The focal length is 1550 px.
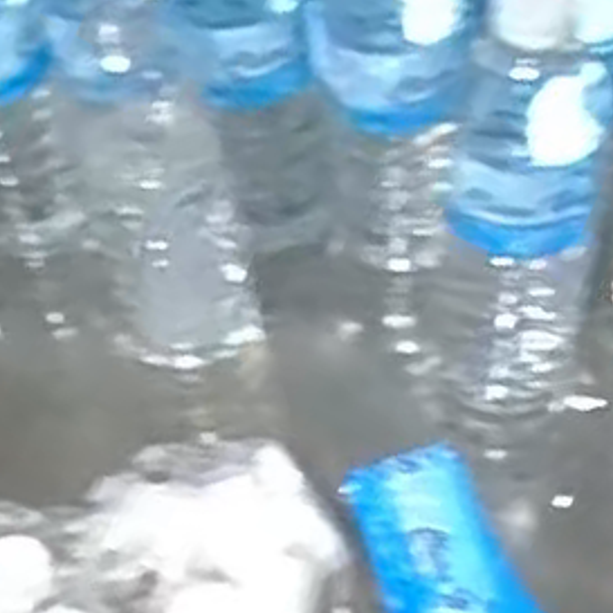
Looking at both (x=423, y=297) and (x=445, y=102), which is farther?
(x=423, y=297)

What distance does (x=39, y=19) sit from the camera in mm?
680

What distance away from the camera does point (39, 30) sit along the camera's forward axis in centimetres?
68.3

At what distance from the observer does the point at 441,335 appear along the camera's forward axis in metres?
0.723

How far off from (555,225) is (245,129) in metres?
0.169

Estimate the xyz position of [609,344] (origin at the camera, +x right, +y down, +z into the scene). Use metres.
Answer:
(0.141, 0.018, 0.718)

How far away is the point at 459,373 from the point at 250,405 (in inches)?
4.03

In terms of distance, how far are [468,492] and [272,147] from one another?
184 mm

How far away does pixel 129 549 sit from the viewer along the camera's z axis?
2.069 ft

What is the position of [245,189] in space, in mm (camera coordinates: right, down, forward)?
(-28, -55, 726)

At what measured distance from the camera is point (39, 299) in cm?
78.4

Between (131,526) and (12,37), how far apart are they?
223 millimetres

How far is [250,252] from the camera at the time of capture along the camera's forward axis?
0.745 metres

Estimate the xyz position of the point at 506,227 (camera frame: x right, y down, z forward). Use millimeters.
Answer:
(77, -30, 597)

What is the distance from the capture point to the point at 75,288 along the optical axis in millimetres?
781

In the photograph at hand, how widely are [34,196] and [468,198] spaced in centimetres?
25.0

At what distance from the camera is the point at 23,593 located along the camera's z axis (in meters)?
0.627

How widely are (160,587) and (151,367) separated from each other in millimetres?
117

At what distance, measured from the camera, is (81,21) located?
2.211 ft
